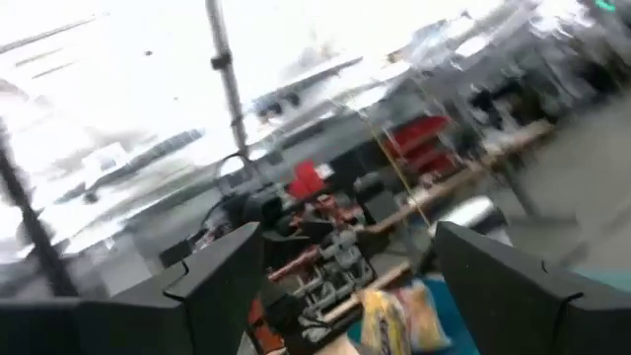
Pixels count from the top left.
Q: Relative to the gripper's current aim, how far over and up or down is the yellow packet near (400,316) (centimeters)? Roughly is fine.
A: 11 cm right / 30 cm down
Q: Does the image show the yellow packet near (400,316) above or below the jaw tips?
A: below
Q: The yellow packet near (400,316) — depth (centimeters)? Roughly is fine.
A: around 47 cm
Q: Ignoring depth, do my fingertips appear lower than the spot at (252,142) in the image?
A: yes
